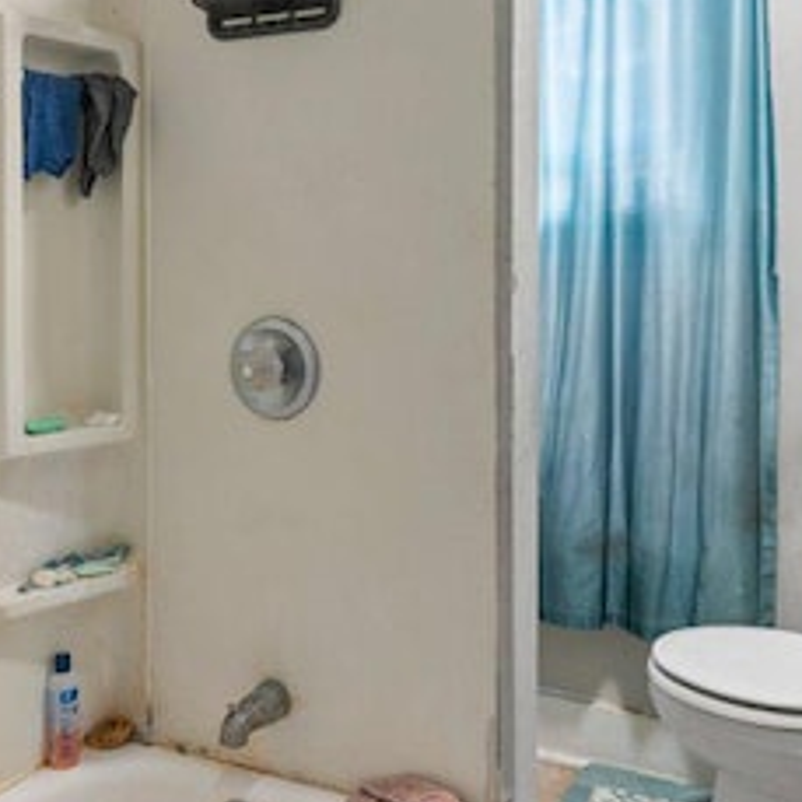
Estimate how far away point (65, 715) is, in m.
1.533
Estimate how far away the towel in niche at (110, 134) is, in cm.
155.7
